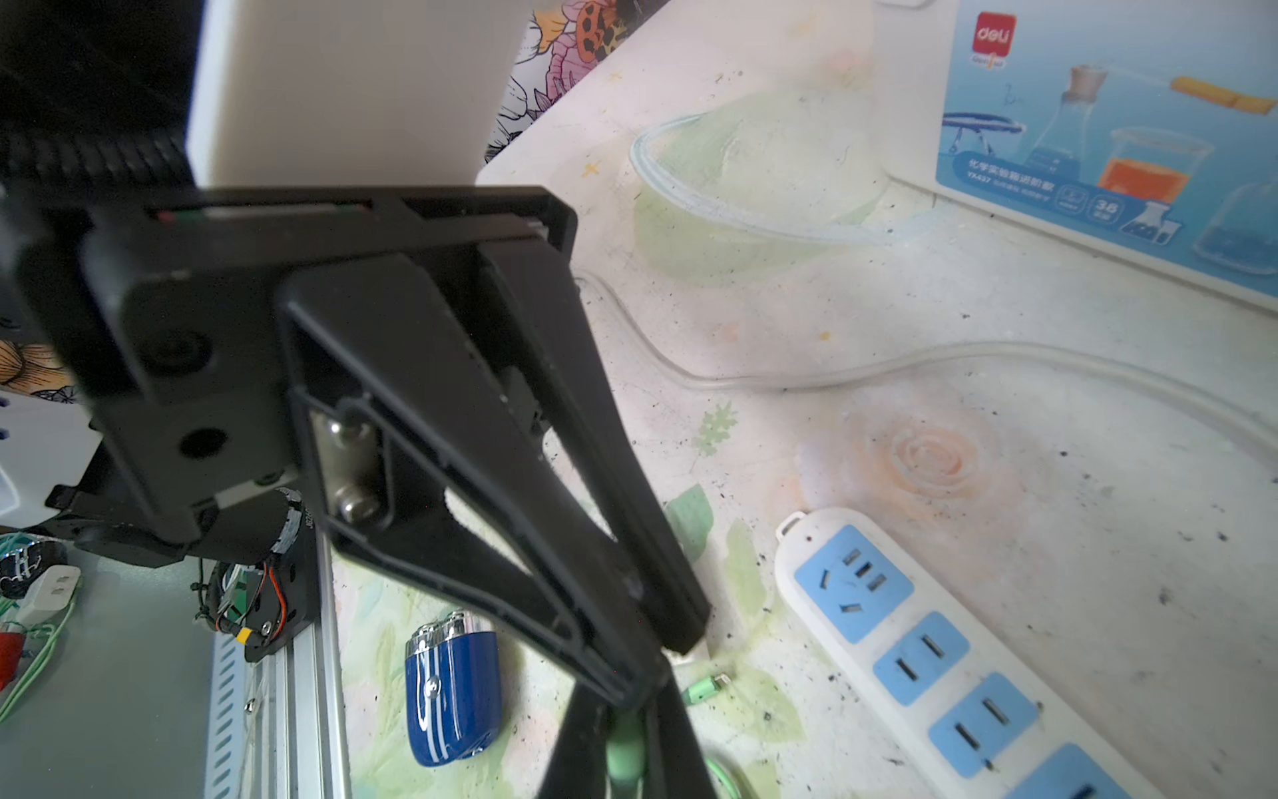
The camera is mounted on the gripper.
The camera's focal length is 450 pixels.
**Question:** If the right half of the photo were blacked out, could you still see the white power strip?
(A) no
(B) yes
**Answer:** (A)

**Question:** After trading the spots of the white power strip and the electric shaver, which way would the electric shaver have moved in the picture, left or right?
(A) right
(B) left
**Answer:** (A)

